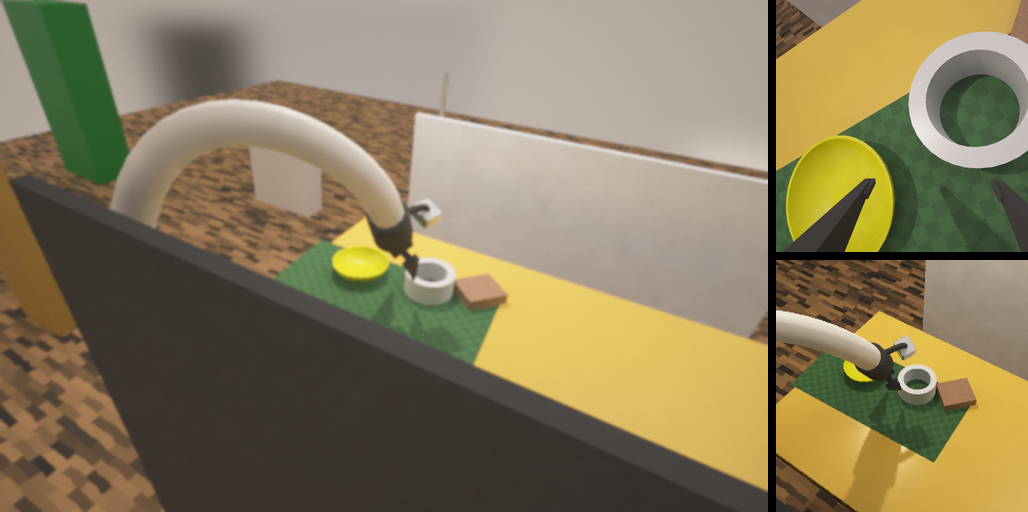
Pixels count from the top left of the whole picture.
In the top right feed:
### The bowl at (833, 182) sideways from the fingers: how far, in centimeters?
Close to 11.5 centimeters left.

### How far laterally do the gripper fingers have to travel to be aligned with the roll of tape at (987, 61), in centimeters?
Maybe 4.6 centimeters right.

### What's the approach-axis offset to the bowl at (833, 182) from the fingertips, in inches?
Something like 3.3 inches.

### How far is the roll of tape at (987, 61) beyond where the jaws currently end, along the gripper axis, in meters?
0.070 meters from the fingertips.

